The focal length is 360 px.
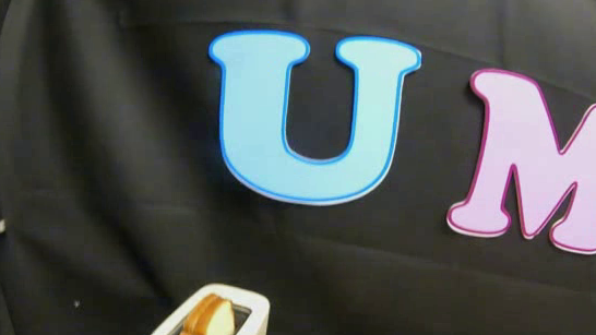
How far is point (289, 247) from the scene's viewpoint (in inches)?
21.87

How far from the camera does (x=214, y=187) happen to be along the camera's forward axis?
0.56 m

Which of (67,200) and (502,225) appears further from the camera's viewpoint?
(67,200)

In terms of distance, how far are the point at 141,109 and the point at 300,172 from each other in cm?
30.5

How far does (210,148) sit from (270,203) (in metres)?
0.14

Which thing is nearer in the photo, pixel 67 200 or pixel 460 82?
pixel 460 82

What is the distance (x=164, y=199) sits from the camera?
1.884ft

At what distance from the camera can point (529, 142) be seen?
0.48m

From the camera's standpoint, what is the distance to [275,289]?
1.852 feet

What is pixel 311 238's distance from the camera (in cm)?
55.0

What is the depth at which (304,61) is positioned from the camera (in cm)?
52.9

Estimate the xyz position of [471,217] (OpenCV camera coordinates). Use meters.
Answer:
(0.282, 0.079, 0.511)

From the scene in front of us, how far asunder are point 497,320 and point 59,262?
0.90 meters

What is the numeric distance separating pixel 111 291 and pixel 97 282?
0.04 meters

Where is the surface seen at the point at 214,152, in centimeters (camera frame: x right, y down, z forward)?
(-13.4, -3.0, 55.7)

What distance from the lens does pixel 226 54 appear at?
1.774ft

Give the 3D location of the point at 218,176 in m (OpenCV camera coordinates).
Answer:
(-0.129, 0.015, 0.560)

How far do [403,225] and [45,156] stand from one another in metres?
0.70

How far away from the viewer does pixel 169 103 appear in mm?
560

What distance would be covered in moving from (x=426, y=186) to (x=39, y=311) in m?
0.89
